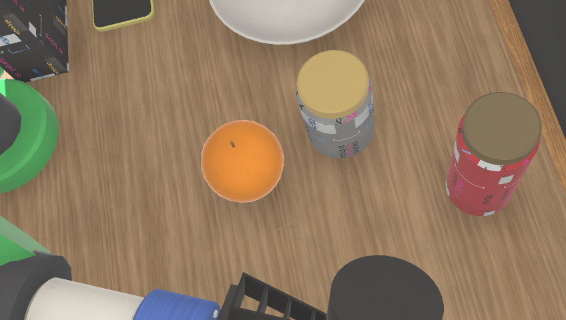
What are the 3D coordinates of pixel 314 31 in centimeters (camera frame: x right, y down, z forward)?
(3.5, -14.3, 69.1)

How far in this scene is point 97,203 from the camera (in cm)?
66.9

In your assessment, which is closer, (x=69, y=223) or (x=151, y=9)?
(x=69, y=223)

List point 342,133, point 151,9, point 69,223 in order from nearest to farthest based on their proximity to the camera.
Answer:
point 342,133 → point 69,223 → point 151,9

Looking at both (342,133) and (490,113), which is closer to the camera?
(490,113)

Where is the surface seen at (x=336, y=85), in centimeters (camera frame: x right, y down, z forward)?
(4.8, -6.7, 55.5)

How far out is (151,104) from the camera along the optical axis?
0.706m

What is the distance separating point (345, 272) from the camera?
32.5cm

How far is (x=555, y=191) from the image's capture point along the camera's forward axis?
59.6 centimetres

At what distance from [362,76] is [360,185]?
12.6 centimetres

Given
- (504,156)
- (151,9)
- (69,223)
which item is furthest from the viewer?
(151,9)

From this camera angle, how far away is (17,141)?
0.674 m

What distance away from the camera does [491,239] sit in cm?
58.8

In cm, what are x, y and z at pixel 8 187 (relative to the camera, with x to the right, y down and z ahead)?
(-30.1, 3.0, 68.0)

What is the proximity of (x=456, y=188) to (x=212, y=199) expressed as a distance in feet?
0.811

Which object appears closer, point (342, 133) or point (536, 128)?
point (536, 128)

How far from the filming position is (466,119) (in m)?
0.482

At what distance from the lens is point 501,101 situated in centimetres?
48.3

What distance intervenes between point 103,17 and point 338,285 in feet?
1.817

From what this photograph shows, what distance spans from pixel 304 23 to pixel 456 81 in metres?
0.183

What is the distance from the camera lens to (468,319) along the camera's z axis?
565 millimetres

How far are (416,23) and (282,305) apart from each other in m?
0.400

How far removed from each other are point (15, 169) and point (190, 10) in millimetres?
272
